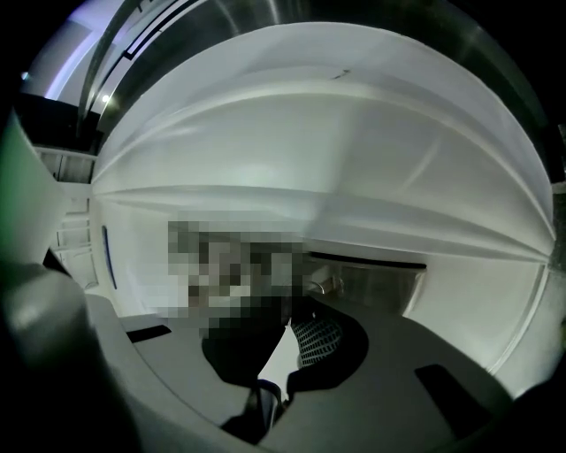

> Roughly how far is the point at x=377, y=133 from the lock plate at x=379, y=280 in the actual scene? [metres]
Looks like 0.123 metres.
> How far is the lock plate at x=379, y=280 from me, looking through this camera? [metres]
Somewhere near 0.107 metres.
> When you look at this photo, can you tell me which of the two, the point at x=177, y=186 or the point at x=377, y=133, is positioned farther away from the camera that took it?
The point at x=177, y=186 is the more distant one.
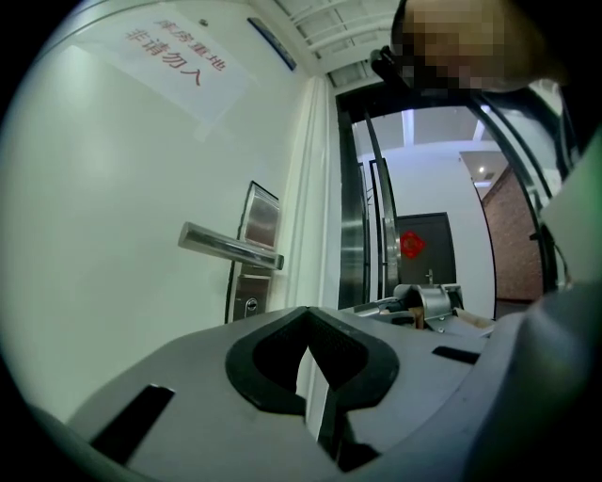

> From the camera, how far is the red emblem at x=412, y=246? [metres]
That's 2.825 metres.
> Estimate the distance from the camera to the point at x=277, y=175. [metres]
Looks like 0.281 metres.
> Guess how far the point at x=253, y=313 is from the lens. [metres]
I'd estimate 0.200 metres.
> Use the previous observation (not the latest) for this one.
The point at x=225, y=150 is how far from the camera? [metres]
Roughly 0.086 metres from the viewpoint.
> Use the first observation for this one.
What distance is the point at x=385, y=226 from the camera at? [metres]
Around 0.078 metres.
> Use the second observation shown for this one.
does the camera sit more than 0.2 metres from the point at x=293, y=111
yes
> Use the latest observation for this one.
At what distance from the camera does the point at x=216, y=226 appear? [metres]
Roughly 0.174 metres.
